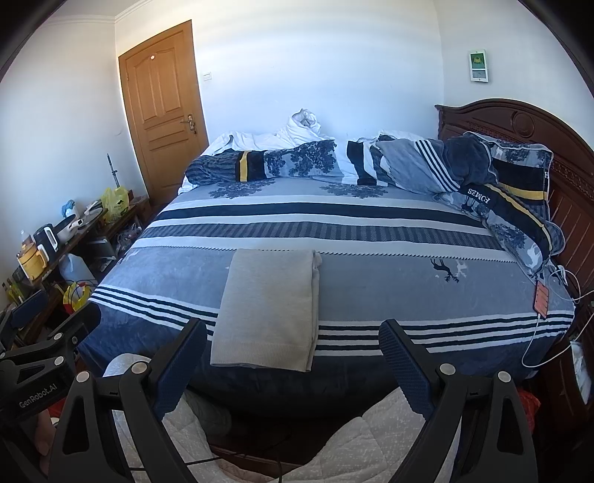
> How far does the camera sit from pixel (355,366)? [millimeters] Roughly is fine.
394 mm
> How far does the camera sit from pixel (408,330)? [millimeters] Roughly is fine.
435 mm
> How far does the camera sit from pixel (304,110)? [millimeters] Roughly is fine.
1307 mm
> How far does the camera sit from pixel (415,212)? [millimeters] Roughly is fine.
817 mm
